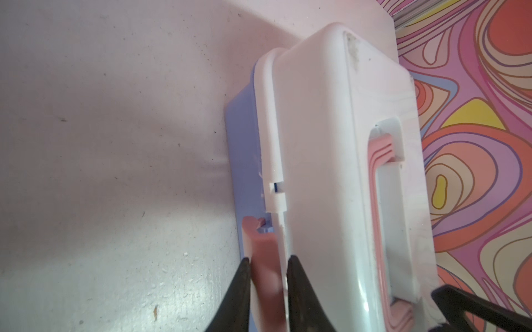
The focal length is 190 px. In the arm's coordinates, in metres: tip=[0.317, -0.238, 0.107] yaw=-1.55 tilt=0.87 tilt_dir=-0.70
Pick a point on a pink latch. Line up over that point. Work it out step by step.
Pink latch: at (260, 244)
Spot straight below the gripper: (267, 270)
Error right in the image ~ -0.004 m
Error up in the image ~ 0.012 m
Image right, in the arm's axes = (cos(yaw), sin(yaw)) = (cos(-1.55), sin(-1.55)) = (0.021, -1.000)
Image up, in the arm's axes = (-sin(yaw), cos(yaw)) = (1.000, 0.021)
Move = error right * image right + error up * image up = -0.004 * (0.021, -1.000) + 0.012 * (1.000, 0.021) = (0.012, 0.004) m
Target = tip + move = (0.317, -0.238) + (0.012, 0.004) = (0.329, -0.234) m
Distance to move = sqrt(0.012**2 + 0.004**2) = 0.013 m
Already lined up (within 0.02 m)? 0.013 < 0.02, so yes
